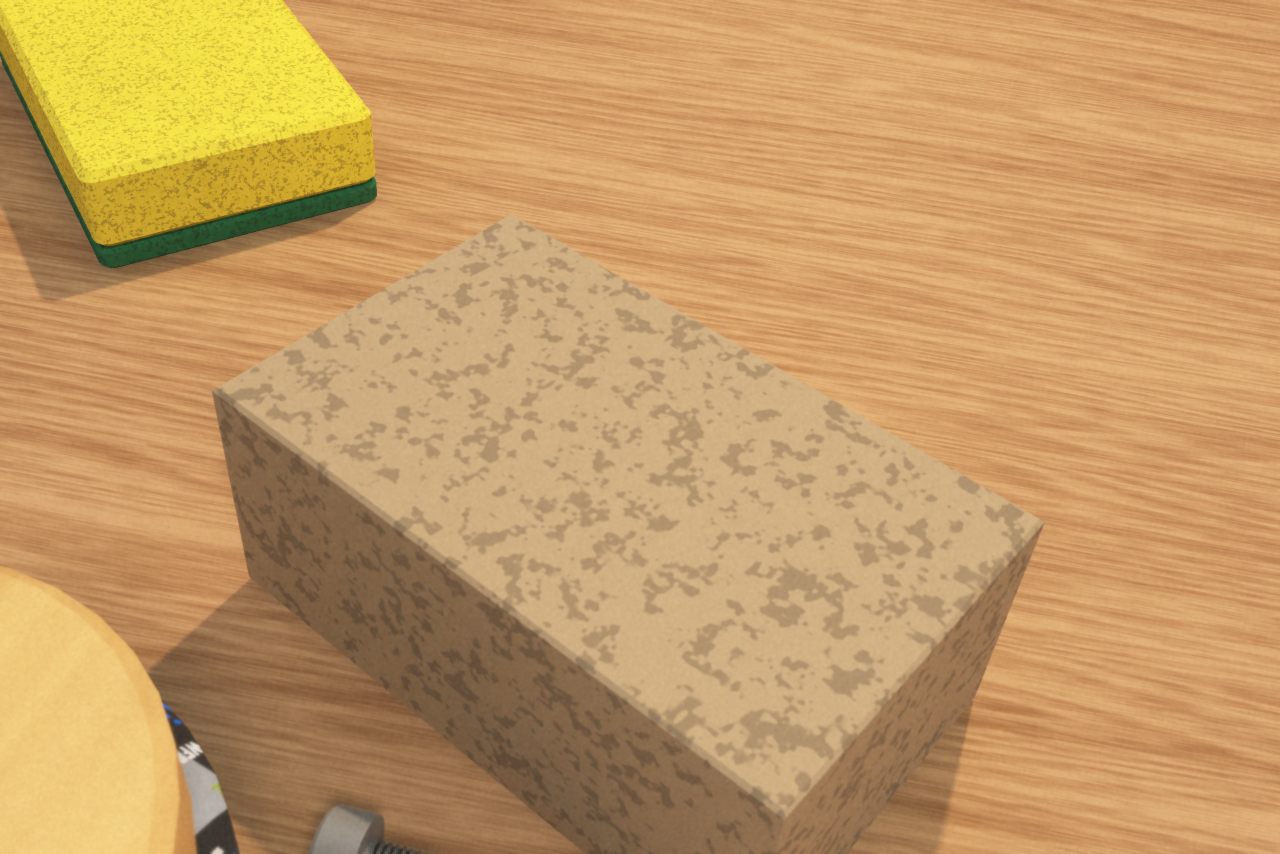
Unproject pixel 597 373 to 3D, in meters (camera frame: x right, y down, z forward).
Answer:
(-0.008, -0.010, 0.251)

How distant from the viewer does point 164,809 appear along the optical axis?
13.7 cm

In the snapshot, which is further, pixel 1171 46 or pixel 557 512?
pixel 1171 46

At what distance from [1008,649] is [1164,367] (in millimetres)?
106

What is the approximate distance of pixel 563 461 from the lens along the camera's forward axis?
0.768 feet

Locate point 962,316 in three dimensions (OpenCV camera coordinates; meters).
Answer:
(0.082, -0.028, 0.354)

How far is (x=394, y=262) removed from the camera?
13.94 inches

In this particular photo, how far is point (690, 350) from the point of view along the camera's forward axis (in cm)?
25.7

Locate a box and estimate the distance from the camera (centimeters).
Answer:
(619, 552), 22.0 centimeters

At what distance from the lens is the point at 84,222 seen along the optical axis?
34.9cm

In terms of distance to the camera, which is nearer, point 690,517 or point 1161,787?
point 690,517

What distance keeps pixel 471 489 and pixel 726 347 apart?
0.059 metres

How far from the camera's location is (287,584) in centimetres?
26.5

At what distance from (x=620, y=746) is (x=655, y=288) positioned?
6.57 inches

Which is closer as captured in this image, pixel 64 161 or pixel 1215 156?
pixel 64 161

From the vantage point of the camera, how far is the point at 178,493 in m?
0.293

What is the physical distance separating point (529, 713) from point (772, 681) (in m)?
0.043

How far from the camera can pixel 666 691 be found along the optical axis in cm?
20.2
